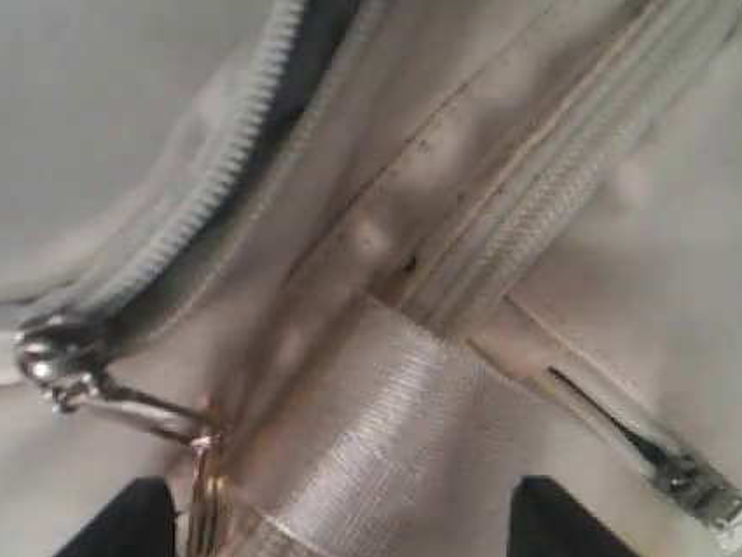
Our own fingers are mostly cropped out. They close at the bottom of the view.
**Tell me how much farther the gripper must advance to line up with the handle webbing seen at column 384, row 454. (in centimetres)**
1.7

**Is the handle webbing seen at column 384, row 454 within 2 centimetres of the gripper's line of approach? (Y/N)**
Y

